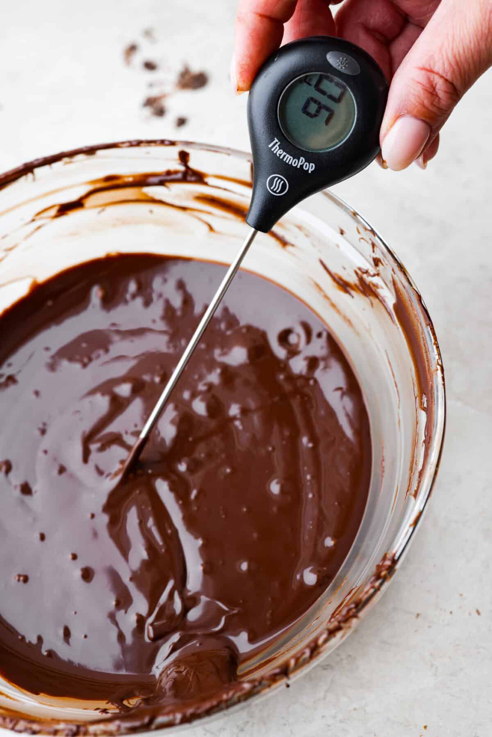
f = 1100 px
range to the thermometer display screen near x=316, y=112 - 0.355 metres.
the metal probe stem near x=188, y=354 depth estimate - 0.396 metres.
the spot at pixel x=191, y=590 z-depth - 0.385 metres.
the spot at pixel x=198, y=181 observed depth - 0.433 metres.
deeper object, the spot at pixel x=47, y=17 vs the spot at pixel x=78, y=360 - The spot at pixel x=47, y=17.
